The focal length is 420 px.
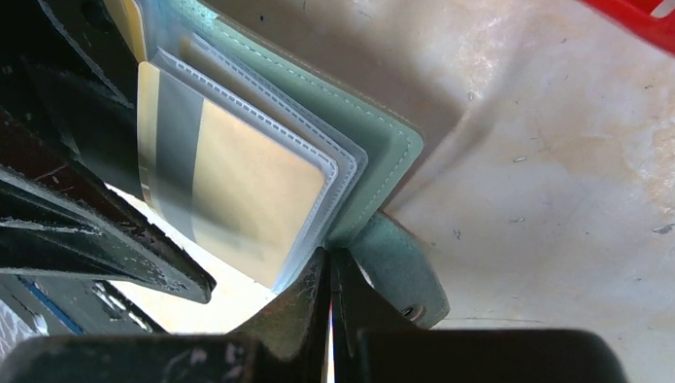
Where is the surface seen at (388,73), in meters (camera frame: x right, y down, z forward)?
(0.014, -0.033, 0.119)

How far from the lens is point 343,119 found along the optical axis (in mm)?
120

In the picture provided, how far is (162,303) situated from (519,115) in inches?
8.12

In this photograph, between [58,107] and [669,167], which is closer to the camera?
[669,167]

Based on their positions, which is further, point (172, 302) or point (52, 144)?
point (172, 302)

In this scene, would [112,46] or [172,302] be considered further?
[172,302]

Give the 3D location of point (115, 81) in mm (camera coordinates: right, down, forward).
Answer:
(-63, -31, 120)

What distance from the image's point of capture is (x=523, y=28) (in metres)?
0.10

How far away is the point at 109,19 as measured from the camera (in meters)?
0.12

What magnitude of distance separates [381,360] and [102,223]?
10.1 cm

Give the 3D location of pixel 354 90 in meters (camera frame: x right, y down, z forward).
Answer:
(0.005, -0.030, 0.124)

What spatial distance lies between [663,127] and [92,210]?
138mm

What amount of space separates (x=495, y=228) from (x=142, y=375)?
0.348 feet

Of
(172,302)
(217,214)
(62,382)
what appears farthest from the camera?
(172,302)

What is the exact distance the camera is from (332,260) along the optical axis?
0.13 metres

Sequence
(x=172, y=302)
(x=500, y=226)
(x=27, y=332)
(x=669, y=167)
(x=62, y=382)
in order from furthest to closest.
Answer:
(x=27, y=332), (x=172, y=302), (x=500, y=226), (x=669, y=167), (x=62, y=382)

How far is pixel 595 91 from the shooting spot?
0.313 ft

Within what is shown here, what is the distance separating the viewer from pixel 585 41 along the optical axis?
93 millimetres

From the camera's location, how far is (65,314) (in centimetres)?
30.3

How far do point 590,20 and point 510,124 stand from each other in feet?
0.09

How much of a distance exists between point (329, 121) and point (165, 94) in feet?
0.15

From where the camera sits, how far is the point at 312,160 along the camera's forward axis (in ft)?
0.38

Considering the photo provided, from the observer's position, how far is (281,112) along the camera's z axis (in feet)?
0.37
